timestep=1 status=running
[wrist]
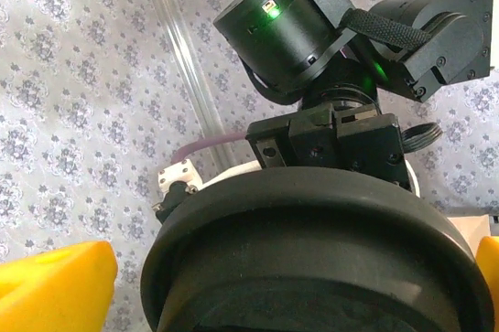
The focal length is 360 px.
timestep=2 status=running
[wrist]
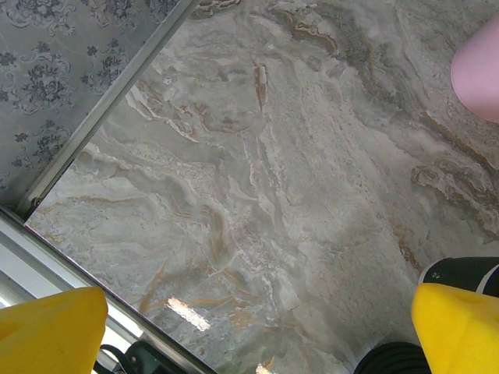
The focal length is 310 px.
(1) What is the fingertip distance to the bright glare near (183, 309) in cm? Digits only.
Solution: 23.3
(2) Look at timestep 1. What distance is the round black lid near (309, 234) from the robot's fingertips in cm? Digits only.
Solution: 2.8
